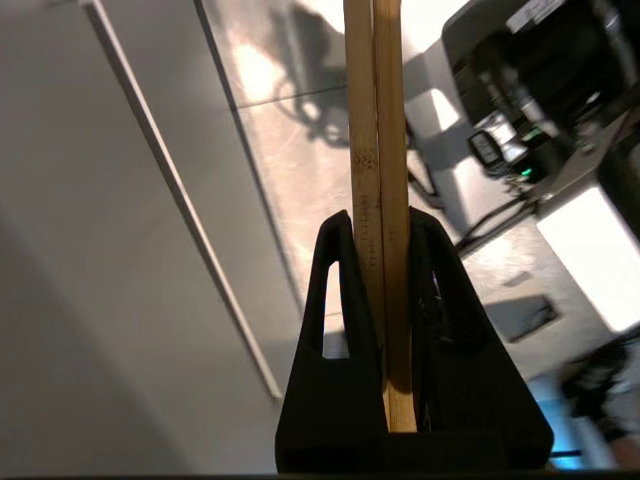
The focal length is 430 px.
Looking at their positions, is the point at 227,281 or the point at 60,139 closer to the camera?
the point at 60,139

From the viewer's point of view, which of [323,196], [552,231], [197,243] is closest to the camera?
[552,231]

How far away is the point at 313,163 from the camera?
0.995 m

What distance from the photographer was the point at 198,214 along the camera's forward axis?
0.568 metres

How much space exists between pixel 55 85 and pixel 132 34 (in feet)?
0.540

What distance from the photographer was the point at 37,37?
0.350 meters

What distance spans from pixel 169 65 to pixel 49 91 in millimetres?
249

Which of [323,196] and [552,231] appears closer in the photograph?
[552,231]

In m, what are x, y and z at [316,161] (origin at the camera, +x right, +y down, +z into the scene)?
(-0.006, -0.178, 0.993)

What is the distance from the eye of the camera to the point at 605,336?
36.6 cm

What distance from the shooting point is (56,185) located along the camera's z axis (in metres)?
0.337

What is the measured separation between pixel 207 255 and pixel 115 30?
0.873 feet

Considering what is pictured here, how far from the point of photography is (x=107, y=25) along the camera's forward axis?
442 mm

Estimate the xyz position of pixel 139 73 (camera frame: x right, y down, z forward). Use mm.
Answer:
(-197, -183, 488)

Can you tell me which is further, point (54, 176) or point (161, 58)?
point (161, 58)

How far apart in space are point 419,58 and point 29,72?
18.79 inches

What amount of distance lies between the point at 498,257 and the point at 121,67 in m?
0.410

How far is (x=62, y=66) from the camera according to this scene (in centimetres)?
36.8

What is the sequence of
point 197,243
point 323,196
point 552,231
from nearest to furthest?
point 552,231 < point 197,243 < point 323,196

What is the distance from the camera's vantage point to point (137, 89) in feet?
1.567

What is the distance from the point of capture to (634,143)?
12.09 inches

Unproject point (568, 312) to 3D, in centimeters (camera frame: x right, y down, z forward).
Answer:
(21.8, 6.3, 36.3)

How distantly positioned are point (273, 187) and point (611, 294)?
0.798 m
